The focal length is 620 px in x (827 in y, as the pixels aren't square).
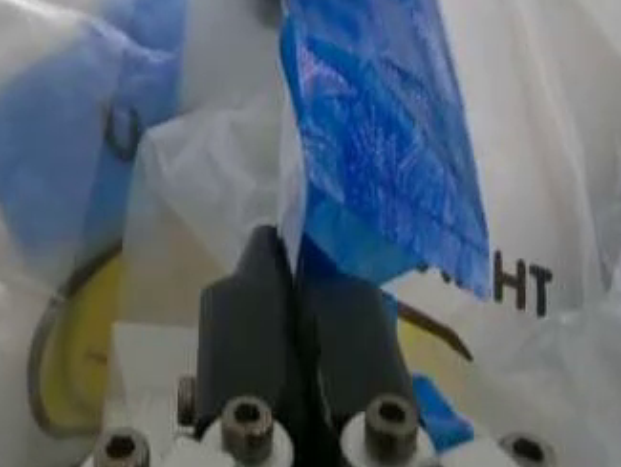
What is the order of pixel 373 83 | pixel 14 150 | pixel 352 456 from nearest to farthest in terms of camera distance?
pixel 352 456, pixel 373 83, pixel 14 150

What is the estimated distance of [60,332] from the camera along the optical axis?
273 mm

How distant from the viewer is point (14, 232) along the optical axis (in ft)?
0.844

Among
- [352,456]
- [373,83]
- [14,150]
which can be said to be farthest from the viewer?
[14,150]

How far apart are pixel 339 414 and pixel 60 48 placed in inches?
8.30

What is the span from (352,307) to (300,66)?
0.129 feet

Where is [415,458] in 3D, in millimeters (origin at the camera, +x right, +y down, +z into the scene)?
(14, 23, 86)

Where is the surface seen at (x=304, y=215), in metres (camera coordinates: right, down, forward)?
(-0.001, -0.003, 0.122)

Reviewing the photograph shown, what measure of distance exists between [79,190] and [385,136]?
0.588 ft

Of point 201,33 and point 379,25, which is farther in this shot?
point 201,33

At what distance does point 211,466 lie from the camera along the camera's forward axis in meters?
0.073

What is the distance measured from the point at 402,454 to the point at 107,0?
0.222m

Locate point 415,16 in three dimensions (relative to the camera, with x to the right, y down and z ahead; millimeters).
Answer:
(23, -37, 146)

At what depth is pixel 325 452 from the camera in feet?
0.295

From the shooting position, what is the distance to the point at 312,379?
98mm

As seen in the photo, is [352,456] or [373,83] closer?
[352,456]

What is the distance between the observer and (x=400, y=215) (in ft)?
0.423

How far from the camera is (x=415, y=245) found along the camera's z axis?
13.0cm

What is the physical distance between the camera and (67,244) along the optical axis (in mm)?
268

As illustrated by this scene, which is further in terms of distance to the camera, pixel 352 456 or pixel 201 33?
pixel 201 33

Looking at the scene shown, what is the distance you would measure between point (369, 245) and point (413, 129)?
2.2cm

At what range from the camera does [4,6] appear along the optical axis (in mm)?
240

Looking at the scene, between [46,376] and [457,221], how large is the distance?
212 millimetres
